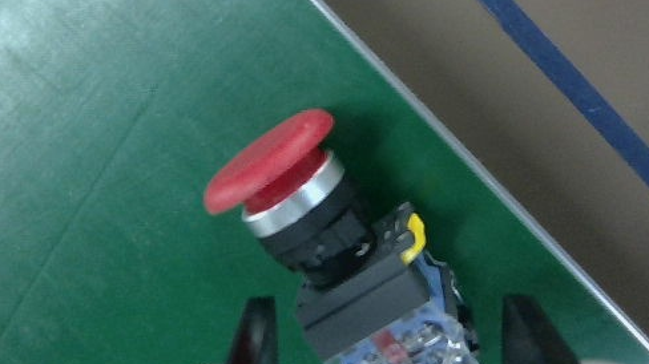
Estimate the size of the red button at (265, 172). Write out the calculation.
Real size ≈ 3.9 cm
Endpoints: (211, 213), (333, 122)
Size in the image = √((333 − 211)² + (213 − 122)²) = 152 px
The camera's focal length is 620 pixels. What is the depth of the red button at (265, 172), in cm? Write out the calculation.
Distance from the camera = focal length × real size / size in the image = 620 × 3.9 / 152 = 15.9 cm
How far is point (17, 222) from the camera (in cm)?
18.2
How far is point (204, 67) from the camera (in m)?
0.174
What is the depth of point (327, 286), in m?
0.157
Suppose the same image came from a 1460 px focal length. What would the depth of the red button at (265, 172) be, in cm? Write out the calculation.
Distance from the camera = focal length × real size / size in the image = 1460 × 3.9 / 152 = 37.5 cm
